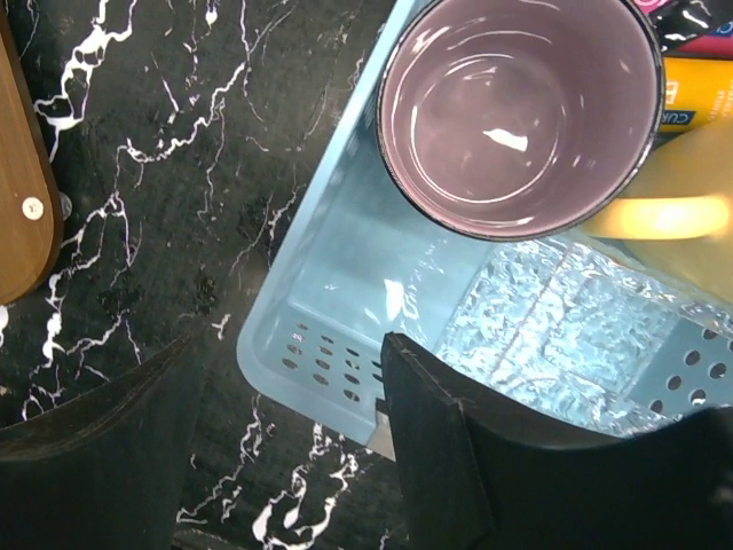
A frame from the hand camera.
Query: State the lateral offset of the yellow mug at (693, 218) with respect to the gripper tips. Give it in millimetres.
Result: right 130
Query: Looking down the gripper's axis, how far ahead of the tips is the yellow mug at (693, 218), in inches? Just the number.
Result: 1.4
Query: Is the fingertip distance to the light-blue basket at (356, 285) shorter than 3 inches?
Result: No
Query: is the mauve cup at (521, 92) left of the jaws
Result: No
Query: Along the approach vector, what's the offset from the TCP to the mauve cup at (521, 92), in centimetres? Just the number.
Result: 13.4
